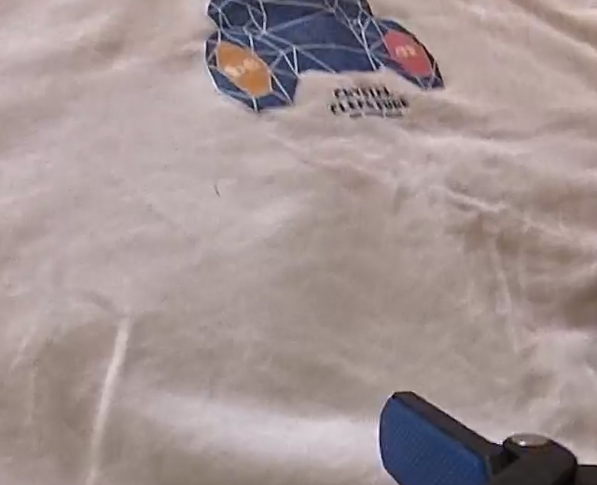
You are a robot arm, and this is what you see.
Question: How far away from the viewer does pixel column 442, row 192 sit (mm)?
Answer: The camera is 245 millimetres from pixel column 442, row 192.

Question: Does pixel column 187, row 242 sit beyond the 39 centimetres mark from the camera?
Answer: Nope

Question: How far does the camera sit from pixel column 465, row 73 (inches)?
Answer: 11.7 inches, roughly.

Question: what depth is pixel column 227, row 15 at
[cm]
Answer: About 27.0 centimetres from the camera.

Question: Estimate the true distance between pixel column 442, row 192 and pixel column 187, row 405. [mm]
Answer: Best guess: 119 millimetres.

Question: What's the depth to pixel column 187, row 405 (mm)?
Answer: The depth is 184 millimetres.

